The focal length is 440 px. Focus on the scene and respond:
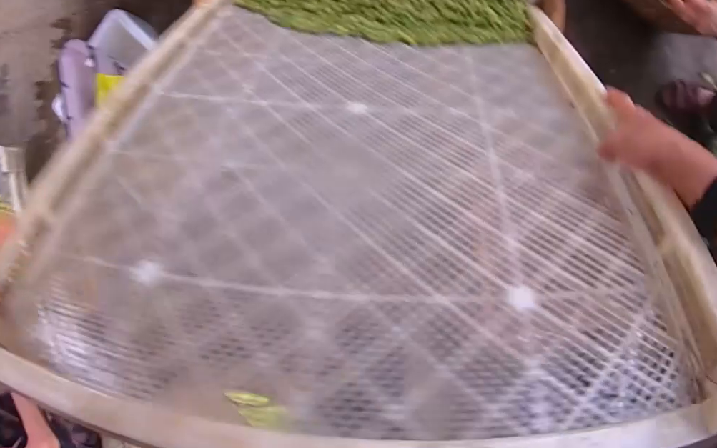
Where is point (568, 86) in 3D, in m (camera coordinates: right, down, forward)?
(0.261, -0.165, 0.484)

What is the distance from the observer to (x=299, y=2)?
25.86 inches

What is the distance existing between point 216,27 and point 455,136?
0.44 m

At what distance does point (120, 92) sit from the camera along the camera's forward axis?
447mm

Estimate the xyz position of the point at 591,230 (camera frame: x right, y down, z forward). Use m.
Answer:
(0.195, 0.012, 0.336)

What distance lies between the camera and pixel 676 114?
1003 mm

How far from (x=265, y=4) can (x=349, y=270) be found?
1.776 feet

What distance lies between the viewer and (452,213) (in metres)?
0.37

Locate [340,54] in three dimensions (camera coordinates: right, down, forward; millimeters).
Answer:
(-27, -235, 583)

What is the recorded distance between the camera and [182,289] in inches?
12.51

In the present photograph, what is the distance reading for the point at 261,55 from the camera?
1.885 feet

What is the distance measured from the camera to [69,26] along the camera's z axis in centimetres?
98.4

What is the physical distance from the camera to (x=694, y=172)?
0.878 feet

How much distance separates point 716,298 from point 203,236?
1.302 feet

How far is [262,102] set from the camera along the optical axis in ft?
1.65
